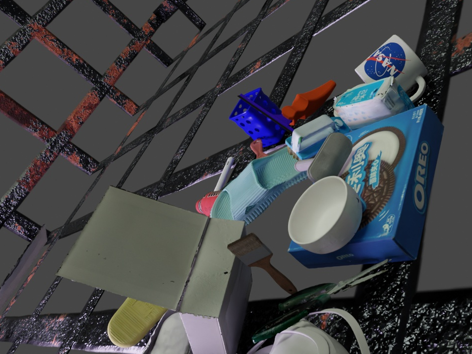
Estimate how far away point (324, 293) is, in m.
0.607
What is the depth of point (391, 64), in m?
0.764
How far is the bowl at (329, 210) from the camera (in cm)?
60.8
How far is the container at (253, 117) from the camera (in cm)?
109.8
